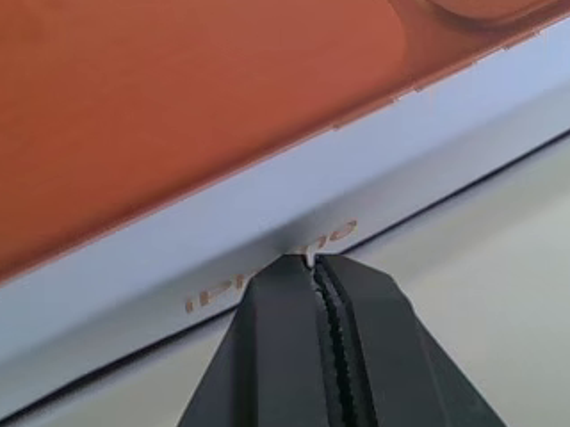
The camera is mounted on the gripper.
Measure the surface at (132, 150) to the surface at (383, 171), straight line. Use inches. Use a full sentence. A straight line from the surface at (132, 150) to the surface at (383, 171) would be 1.3 in long.
What's the z-distance of the surface at (227, 198) from the camera (inches)? Use a full sentence. Along the camera's viewing axis, the surface at (227, 198) is 3.6 in out.
Estimate the real-world distance between the surface at (227, 198) and the surface at (32, 68). Use inches. Use a full sentence. distance from the surface at (227, 198) to the surface at (32, 68) is roughly 1.2 in
If I drew a straight line from the surface at (528, 111) to the surface at (134, 249), how long would it be (inches)? Use a full sentence. As the crow flies, the surface at (528, 111) to the surface at (134, 249) is 2.4 in.
I'm trying to tell which is farther from the camera, the surface at (424, 358) or the surface at (383, 171). Use a full sentence. Depth comparison of the surface at (424, 358) and the surface at (383, 171): the farther is the surface at (383, 171).
depth of the surface at (528, 111)
Use inches. Use a full sentence. In camera coordinates, the surface at (528, 111) has a depth of 4.1 in.
